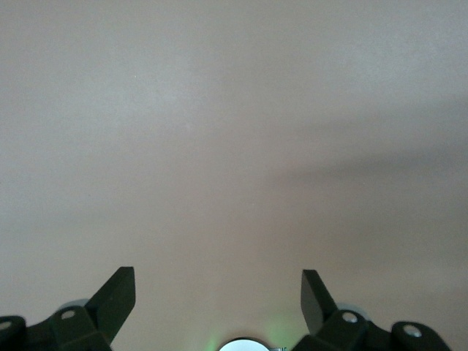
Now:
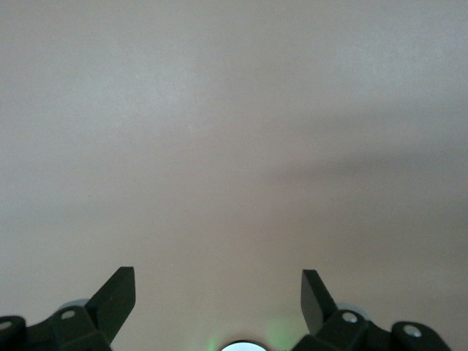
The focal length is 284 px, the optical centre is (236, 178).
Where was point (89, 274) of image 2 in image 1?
[89, 274]
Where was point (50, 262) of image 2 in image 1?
[51, 262]
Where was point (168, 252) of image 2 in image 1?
[167, 251]
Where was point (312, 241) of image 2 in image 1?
[310, 238]
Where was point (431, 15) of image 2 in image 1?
[422, 12]
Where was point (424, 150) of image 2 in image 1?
[419, 145]
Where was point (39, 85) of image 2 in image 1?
[39, 86]
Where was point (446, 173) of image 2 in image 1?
[442, 168]
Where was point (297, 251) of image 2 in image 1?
[296, 248]
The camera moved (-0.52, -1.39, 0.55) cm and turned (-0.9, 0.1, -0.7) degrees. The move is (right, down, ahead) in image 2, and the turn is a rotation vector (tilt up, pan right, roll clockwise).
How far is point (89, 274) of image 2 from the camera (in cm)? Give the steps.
Match in image 1: (89, 274)
Lens distortion: small
With the camera's turn undone = (89, 274) rotated by (0.9, -0.1, 0.7) degrees = (88, 267)
Parallax in y = 267 − 274 = -7 px, too small to triangulate
Depth ≈ 63.8 cm
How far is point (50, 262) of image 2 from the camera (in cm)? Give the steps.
Match in image 1: (51, 262)
Lens distortion: small
With the camera's turn undone = (51, 262) rotated by (0.9, -0.1, 0.7) degrees = (50, 255)
Parallax in y = 255 − 262 = -7 px, too small to triangulate
Depth ≈ 63.4 cm
